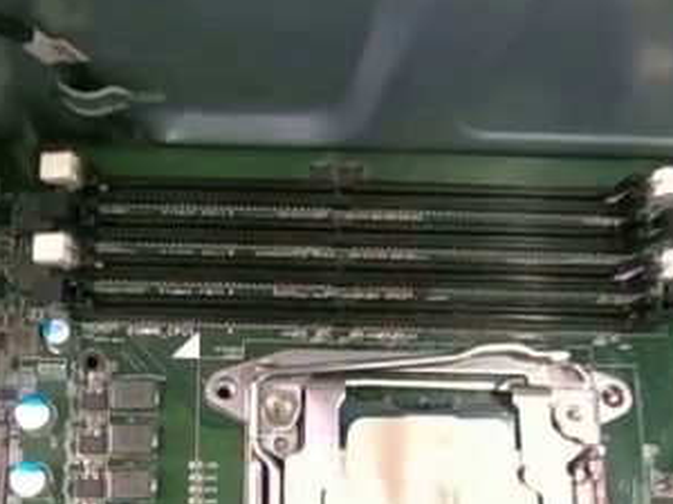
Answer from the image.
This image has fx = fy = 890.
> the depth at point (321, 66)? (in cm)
approximately 20.0 cm
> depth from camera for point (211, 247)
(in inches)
approximately 8.6 in
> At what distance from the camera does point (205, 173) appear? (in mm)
approximately 226 mm
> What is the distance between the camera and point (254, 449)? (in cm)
approximately 20.4 cm
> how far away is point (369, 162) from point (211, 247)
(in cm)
approximately 4.6 cm
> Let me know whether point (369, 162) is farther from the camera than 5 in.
yes
